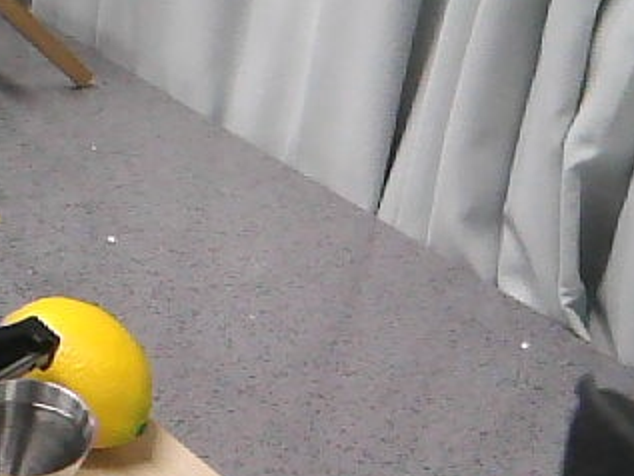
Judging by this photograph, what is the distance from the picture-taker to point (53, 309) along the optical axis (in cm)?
47.8

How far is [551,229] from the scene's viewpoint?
700 millimetres

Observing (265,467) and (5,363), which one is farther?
(265,467)

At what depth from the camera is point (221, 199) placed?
78.8 cm

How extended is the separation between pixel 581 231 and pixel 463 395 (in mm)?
149

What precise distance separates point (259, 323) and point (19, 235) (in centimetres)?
18.2

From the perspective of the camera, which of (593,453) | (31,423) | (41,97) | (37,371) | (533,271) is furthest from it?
(41,97)

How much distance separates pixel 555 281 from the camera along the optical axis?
714 millimetres

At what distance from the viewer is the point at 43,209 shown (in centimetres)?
71.7

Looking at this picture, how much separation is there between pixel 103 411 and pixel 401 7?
0.42m

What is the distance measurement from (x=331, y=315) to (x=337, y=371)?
61 mm

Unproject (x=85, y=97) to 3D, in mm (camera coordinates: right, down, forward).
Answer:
(-215, -131, 900)

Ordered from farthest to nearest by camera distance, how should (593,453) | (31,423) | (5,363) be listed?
(5,363) → (31,423) → (593,453)

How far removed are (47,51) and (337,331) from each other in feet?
1.30

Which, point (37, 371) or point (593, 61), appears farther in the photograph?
point (593, 61)

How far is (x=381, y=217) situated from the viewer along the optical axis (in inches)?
32.18

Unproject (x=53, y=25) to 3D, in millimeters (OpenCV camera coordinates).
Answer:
(-283, -229, 1039)

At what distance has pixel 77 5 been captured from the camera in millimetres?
1001

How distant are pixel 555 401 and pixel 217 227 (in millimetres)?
276

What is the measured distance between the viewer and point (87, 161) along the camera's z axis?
0.79 metres

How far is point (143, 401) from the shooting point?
0.48 metres

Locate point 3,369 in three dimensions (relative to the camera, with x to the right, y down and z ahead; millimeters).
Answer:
(-127, 53, 399)
